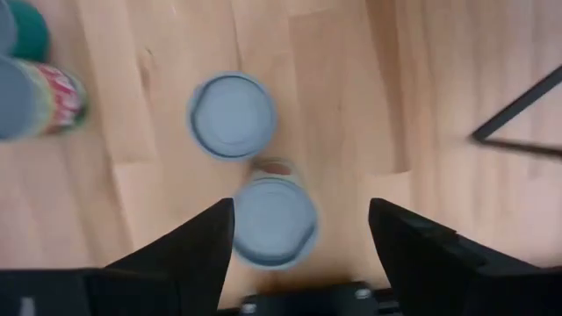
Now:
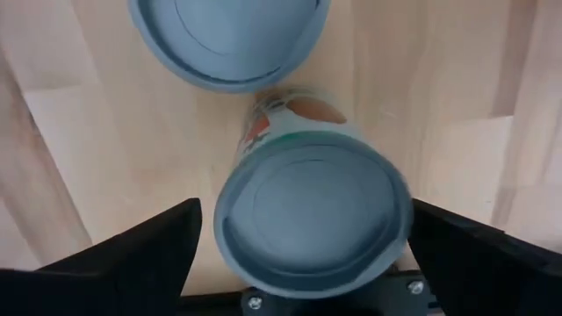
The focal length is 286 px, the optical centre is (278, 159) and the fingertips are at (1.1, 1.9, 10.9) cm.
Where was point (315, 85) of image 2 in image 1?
[282, 157]
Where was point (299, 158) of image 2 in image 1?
[262, 192]
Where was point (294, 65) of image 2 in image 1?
[263, 145]
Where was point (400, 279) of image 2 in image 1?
[351, 286]
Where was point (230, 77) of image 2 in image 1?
[231, 154]
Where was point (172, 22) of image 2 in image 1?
[204, 126]
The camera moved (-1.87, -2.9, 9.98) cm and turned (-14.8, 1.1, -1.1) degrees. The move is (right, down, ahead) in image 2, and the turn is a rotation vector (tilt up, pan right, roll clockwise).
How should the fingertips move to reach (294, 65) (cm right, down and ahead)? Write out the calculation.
Same point in image 1: (263, 145)
Lens distortion: small
Corrected for the turn = (263, 145) rotated by (14.8, -1.1, 1.1) degrees = (258, 68)
Shift in x = 258 - 294 = -36 px
Pixels from centre = 258 - 278 = -20 px
Depth = (focal length * move right - pixels from centre * move ahead) / shift = (286 * (-1.87) - (-20) * 9.98) / (-36) = (-534.82 - (-199.6)) / (-36) = -335.22 / (-36) = 9.3 cm
Right of the camera = (x - centre x) * depth / focal length = (294 - 278) * 9.3 / 286 = 0.5 cm
Down from the camera = (y - centre y) * depth / focal length = (65 - 159) * 9.3 / 286 = -3.1 cm
From the fingertips = (right, down, depth) - fingertips = (0.5, -3.1, 9.3) - (1.1, 1.9, 10.9) = (-0.6, -5.0, -1.6) cm
Between the fingers? no
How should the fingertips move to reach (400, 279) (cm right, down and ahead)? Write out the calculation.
Same point in image 1: (351, 286)
Lens distortion: small
Corrected for the turn = (351, 286) rotated by (14.8, -1.1, 1.1) degrees = (338, 206)
Shift in y = 206 - 279 = -73 px
Pixels from centre = 206 - 159 = 47 px
Depth = (focal length * move down - pixels from centre * move ahead) / shift = (286 * (-2.9) - 47 * 9.98) / (-73) = (-829.4 - 469.06) / (-73) = -1298.46 / (-73) = 17.8 cm
Right of the camera: about 7.7 cm
Down from the camera: about 7.6 cm
From the fingertips = (right, down, depth) - fingertips = (7.7, 7.6, 17.8) - (1.1, 1.9, 10.9) = (6.6, 5.7, 6.9) cm
Between the fingers? no
